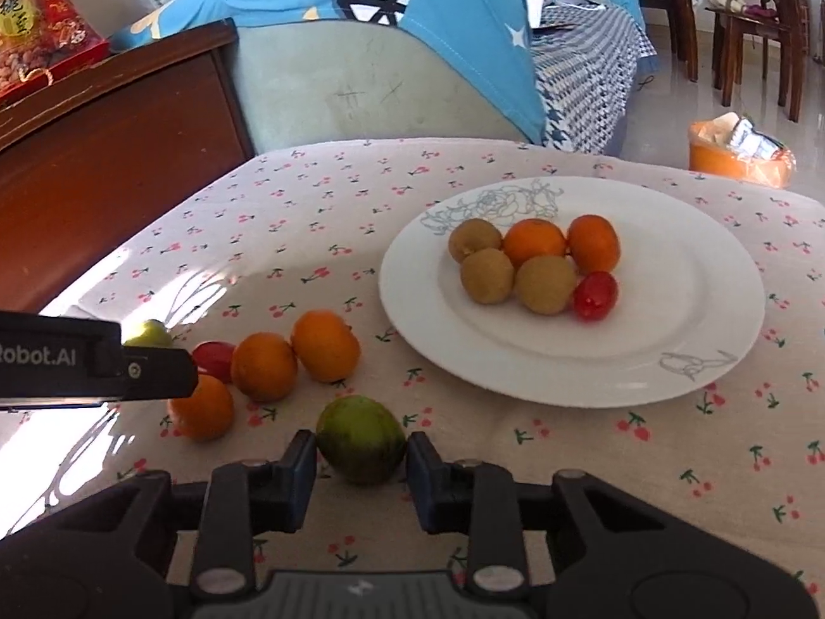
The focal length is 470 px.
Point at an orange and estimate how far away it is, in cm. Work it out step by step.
Location: (325, 343)
Edge pixels: (305, 313), (346, 378)
Apparent size = sqrt((346 - 305)^2 + (378 - 313)^2) = 77 px
True size: about 3.4 cm
Depth = focal length * true size / apparent size = 470 * 3.4 / 77 = 20.8 cm
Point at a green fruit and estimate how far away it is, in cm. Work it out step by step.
Location: (359, 438)
Edge pixels: (327, 406), (393, 472)
Apparent size = sqrt((393 - 327)^2 + (472 - 406)^2) = 93 px
True size: about 3.0 cm
Depth = focal length * true size / apparent size = 470 * 3.0 / 93 = 15.2 cm
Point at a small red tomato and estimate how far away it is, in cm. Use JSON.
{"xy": [595, 295], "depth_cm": 19.1}
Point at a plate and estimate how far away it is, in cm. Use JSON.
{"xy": [687, 315], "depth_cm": 18.3}
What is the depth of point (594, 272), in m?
0.200
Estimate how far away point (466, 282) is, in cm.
22.4
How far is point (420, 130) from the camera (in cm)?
41.0
